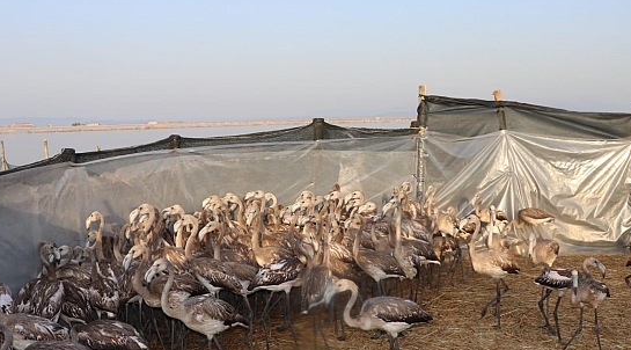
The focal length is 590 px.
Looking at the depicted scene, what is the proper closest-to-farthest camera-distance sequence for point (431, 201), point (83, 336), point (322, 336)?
point (83, 336), point (322, 336), point (431, 201)

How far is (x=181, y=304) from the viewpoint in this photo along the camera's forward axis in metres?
5.90

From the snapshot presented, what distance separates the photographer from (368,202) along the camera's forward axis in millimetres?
10586

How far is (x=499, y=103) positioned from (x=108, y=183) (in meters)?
6.96

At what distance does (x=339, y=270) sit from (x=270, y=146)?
3175 mm

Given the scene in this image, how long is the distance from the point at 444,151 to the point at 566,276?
182 inches

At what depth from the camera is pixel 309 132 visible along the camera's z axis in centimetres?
1065

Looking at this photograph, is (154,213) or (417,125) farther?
(417,125)

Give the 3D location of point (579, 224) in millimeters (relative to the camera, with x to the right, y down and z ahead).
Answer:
(4944, 922, 10926)

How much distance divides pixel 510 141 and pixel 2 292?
336 inches

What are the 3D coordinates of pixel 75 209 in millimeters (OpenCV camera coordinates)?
(-2769, 395, 6979)

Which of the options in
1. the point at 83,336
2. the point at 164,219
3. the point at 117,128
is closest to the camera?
the point at 83,336

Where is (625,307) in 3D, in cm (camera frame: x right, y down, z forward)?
(420, 180, 787)

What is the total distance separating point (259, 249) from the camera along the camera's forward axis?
25.5 ft

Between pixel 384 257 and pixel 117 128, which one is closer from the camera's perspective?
pixel 384 257

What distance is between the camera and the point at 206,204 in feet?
29.1

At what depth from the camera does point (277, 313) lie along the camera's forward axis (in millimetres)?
8204

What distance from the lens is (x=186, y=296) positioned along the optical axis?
6.41 metres

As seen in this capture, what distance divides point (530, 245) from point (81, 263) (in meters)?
6.15

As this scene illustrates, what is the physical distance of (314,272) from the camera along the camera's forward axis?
22.5 ft

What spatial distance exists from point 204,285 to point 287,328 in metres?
1.42

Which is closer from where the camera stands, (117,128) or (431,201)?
(431,201)

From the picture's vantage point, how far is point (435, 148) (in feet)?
36.5
